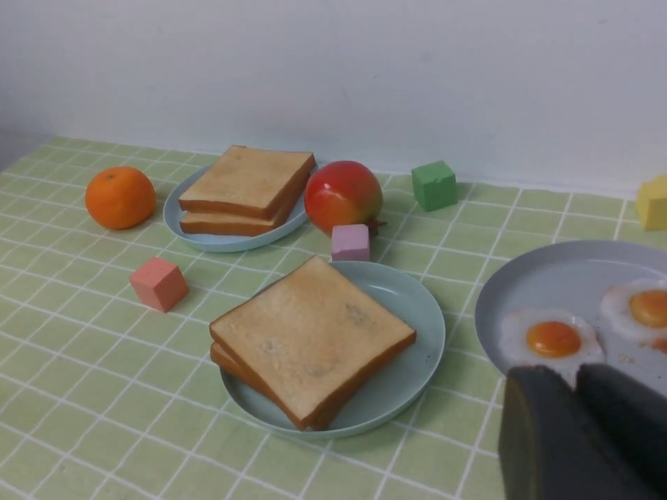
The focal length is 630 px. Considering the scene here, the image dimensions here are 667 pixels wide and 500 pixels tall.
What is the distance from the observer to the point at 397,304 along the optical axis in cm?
54.9

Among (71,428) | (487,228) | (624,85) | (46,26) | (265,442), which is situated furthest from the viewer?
(46,26)

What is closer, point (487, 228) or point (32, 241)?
point (487, 228)

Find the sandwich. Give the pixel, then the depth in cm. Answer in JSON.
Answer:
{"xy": [310, 341], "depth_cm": 47.6}

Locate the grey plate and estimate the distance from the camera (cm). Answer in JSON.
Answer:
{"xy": [553, 274], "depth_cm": 54.6}

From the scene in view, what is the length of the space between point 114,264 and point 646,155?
541 mm

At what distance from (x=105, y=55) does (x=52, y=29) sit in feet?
0.289

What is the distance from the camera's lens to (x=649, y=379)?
45.0cm

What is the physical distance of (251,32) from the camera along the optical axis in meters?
0.700

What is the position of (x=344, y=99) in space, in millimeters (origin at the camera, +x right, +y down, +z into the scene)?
(12, -166, 699)

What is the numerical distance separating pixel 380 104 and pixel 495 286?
255 millimetres

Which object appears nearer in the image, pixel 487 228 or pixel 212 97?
pixel 487 228

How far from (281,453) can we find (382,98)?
0.391 metres

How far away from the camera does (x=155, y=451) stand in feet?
1.563

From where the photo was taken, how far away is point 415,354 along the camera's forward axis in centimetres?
50.4

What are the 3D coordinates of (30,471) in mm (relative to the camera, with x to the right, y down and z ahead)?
(-236, 172, 482)

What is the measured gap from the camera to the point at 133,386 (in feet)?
1.753

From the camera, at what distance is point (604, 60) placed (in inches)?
21.90

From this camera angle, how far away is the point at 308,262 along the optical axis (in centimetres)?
53.6
